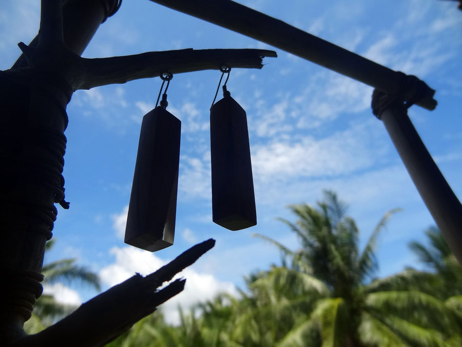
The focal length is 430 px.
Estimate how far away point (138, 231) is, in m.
0.127
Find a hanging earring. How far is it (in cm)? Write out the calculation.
Position in the image: (155, 179)
Edge pixels: (148, 250), (166, 72)
Apparent size = √((166 - 148)² + (250 - 72)²) = 179 px
Real size ≈ 5.6 cm
Depth = focal length × real size / apparent size = 430 × 5.6 / 179 = 13.5 cm
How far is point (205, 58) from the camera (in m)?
0.173
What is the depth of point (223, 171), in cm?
14.1
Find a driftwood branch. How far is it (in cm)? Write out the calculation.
Position in the image: (135, 62)
Edge pixels: (30, 67), (274, 56)
Apparent size = √((274 - 30)² + (67 - 56)²) = 244 px
Real size ≈ 9.2 cm
Depth = focal length × real size / apparent size = 430 × 9.2 / 244 = 16.2 cm
